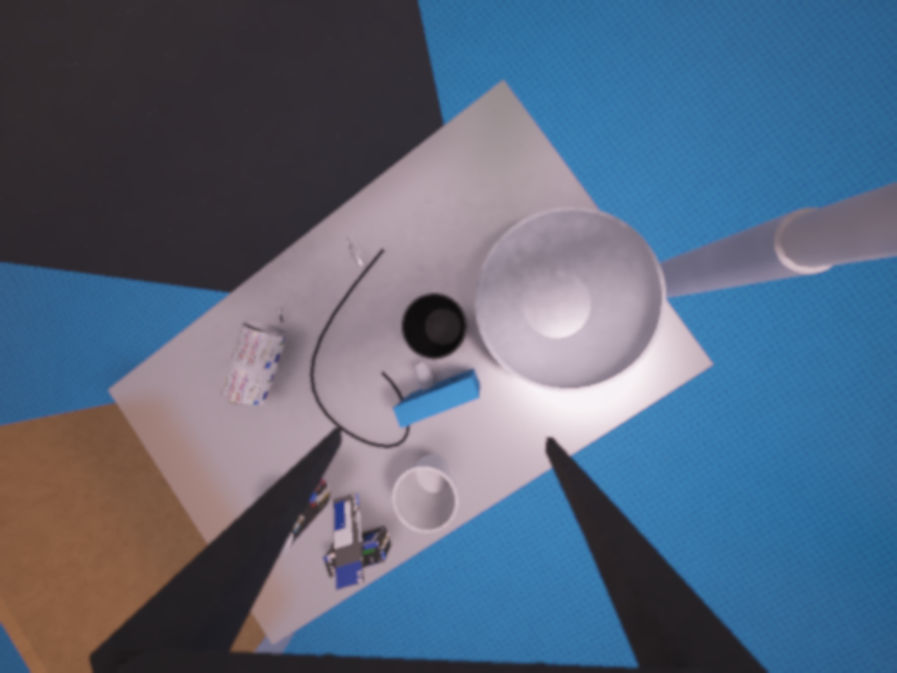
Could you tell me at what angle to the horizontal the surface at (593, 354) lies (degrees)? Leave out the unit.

40

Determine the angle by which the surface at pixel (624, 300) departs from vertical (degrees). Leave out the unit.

50

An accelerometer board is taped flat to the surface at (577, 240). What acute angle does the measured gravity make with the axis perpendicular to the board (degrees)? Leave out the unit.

42

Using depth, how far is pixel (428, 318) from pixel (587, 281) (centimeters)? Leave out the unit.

24.7

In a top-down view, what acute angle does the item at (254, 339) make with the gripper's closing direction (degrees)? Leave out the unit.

73

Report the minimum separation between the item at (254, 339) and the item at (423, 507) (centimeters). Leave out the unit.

25.3

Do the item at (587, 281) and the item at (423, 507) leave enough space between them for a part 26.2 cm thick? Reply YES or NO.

NO

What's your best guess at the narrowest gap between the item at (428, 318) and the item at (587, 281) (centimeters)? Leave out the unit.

1.4

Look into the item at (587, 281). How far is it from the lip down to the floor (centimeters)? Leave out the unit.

7.6

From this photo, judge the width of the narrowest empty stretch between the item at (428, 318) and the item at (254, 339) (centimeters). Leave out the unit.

21.0

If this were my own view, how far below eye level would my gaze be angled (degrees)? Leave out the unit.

84

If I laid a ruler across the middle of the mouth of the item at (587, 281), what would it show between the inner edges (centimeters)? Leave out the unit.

23.2

